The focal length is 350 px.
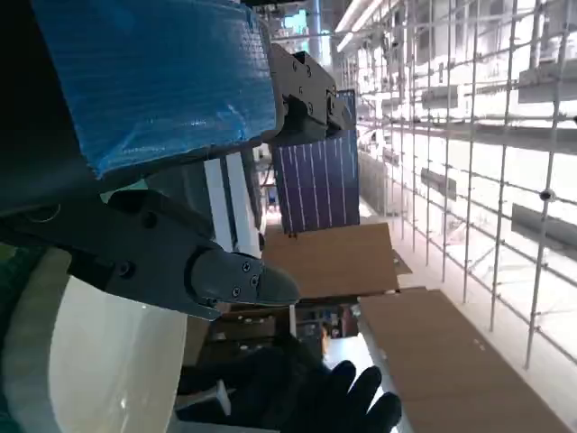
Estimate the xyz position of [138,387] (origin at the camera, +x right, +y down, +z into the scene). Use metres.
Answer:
(-0.167, 0.189, 0.394)

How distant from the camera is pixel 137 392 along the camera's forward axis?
1.274ft

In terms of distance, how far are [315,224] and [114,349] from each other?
3.739 feet

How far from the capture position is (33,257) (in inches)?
11.30

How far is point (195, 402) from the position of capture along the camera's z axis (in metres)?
1.330

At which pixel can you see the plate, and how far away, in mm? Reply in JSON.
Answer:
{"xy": [90, 361], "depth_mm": 350}

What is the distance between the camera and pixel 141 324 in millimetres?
443

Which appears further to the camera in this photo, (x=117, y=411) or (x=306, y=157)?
(x=306, y=157)

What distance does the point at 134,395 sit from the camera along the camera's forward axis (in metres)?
0.386

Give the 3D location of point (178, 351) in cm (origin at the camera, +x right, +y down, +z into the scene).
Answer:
(-13.6, 16.5, 43.7)

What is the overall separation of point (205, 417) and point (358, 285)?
2104 mm

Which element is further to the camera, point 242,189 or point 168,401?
point 242,189

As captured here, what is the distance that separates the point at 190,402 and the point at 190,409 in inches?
0.92

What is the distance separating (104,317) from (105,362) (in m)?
0.047

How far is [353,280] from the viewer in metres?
3.225

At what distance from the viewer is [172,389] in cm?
40.5

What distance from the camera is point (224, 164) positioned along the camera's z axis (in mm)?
1376
